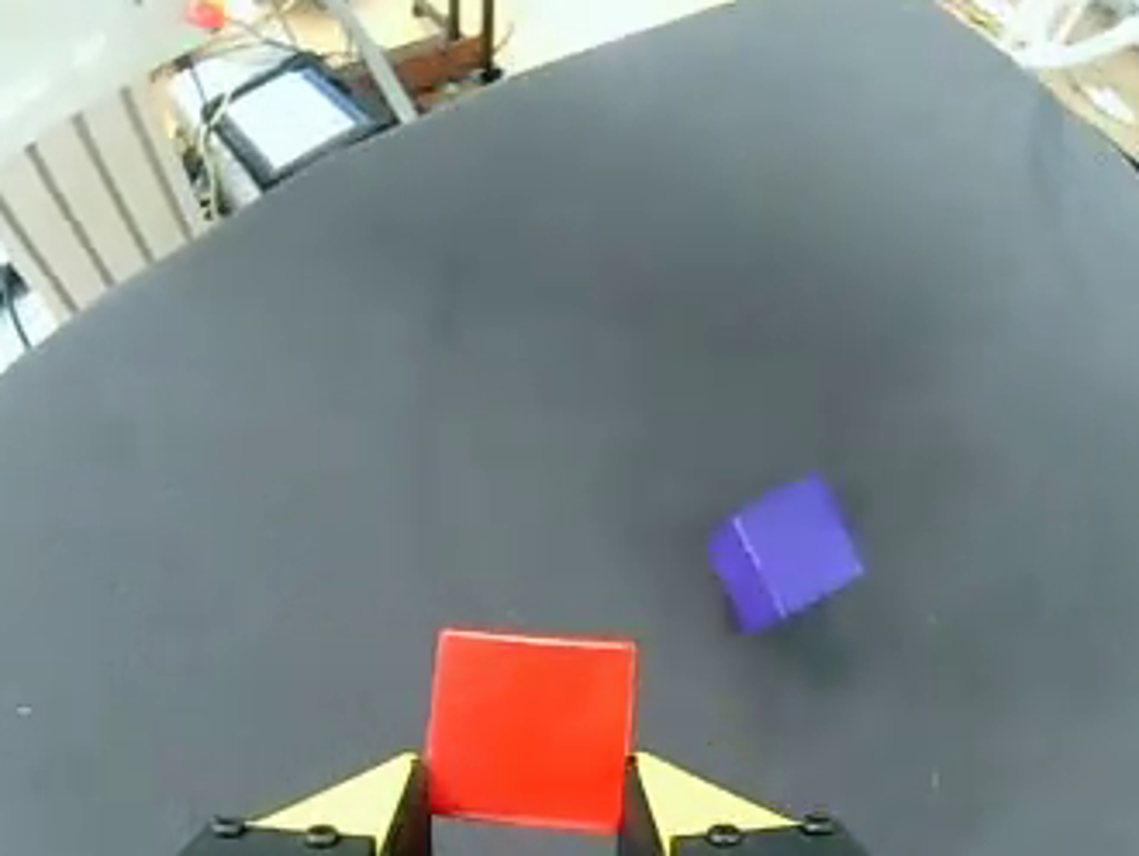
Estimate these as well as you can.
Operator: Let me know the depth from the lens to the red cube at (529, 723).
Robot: 11.4 centimetres
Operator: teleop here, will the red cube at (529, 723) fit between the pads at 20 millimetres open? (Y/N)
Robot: N
